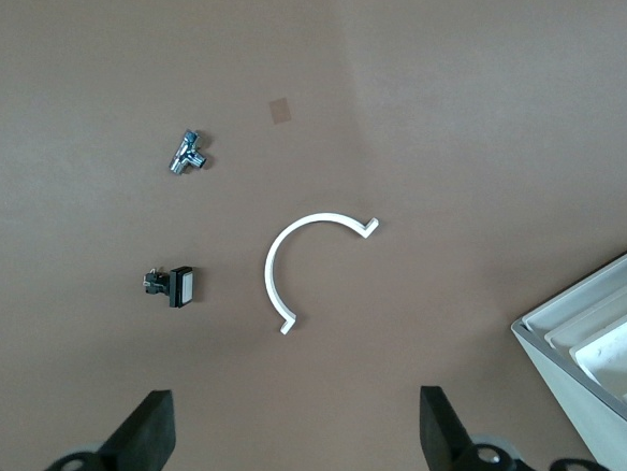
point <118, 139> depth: 55.7 centimeters
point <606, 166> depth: 54.2 centimeters
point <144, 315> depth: 58.7 centimeters
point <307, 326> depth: 58.2 centimeters
